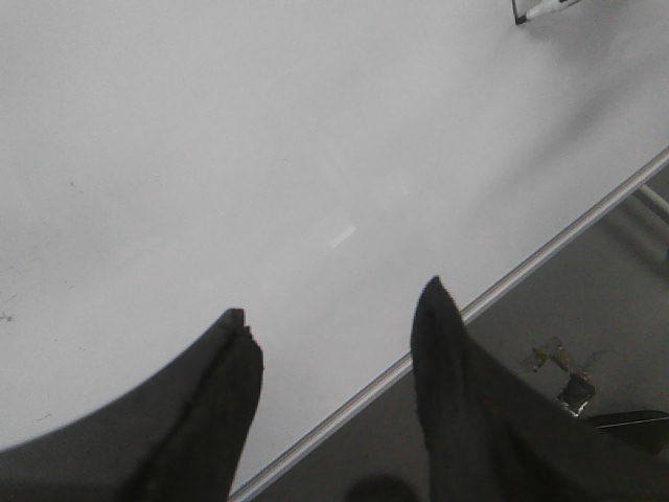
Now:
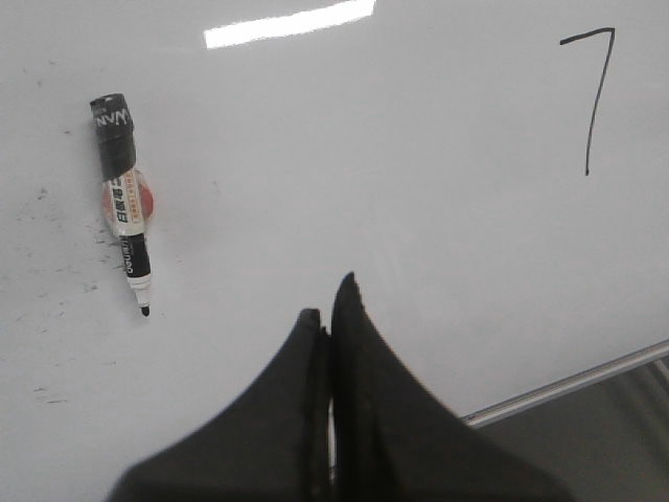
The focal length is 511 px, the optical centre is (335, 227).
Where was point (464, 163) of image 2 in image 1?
[362, 62]
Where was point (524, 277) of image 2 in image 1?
[465, 167]
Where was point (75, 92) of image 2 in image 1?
out of view
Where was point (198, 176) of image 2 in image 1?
[34, 186]
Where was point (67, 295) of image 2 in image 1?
out of view
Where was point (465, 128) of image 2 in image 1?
[350, 18]
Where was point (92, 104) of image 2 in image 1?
out of view
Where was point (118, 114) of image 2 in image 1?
out of view
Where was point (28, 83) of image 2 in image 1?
out of view
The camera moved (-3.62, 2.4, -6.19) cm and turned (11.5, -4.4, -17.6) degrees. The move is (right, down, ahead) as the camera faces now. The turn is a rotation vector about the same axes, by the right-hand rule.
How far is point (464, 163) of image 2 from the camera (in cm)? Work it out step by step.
Same point in image 1: (362, 62)
Lens distortion: small
With the camera's turn undone = (362, 62) rotated by (-11.5, 4.4, 17.6) degrees = (431, 188)
Parallax in x = 431 - 464 = -33 px
Pixels from centre = 431 - 335 = 96 px
Depth = (focal length × move right - pixels from centre × move ahead) / parallax = (511 × (-3.62) - 96 × (-6.19)) / (-33) = (-1849.82 - (-594.24)) / (-33) = -1255.58 / (-33) = 38.0 cm
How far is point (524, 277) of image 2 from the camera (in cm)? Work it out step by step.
Same point in image 1: (465, 167)
Lens distortion: small
With the camera's turn undone = (465, 167) rotated by (-11.5, 4.4, 17.6) degrees = (505, 318)
Parallax in y = 318 - 277 = 41 px
Pixels from centre = 318 - 227 = 91 px
Depth = (focal length × move down - pixels from centre × move ahead) / parallax = (511 × 2.4 - 91 × (-6.19)) / 41 = (1226.4 - (-563.29)) / 41 = 1789.69 / 41 = 43.7 cm
